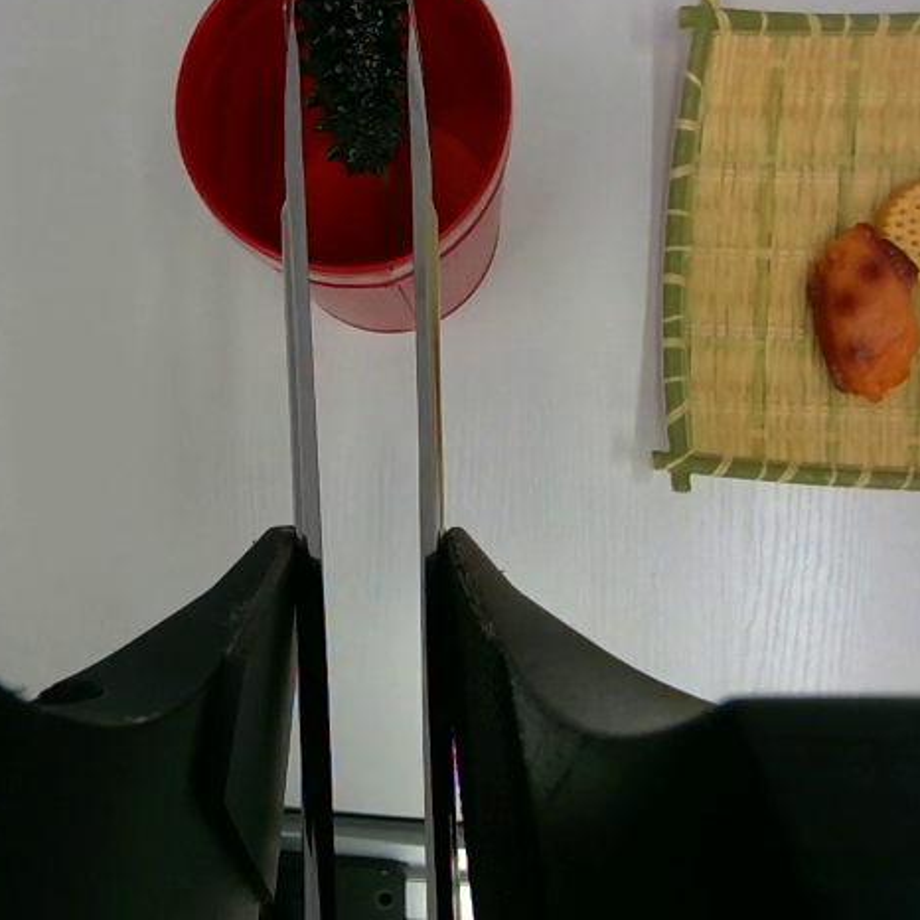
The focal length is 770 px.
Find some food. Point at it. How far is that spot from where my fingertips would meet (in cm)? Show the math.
Where the fingertips would meet: at (368, 547), depth ≈ 14.9 cm
Food: at (863, 277), depth ≈ 33.2 cm
Forward = object depth − fingertip depth = 33.2 − 14.9 = 18.3 cm
Right of the fingertips ≈ 21.7 cm
Down from the fingertips ≈ -9.3 cm
Total distance = √(forward² + right² + down²) = √(18.3² + 21.7² + (-9.3)²) = 29.9 cm
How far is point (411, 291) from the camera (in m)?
0.29
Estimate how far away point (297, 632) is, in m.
0.10
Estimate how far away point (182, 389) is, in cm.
40.2
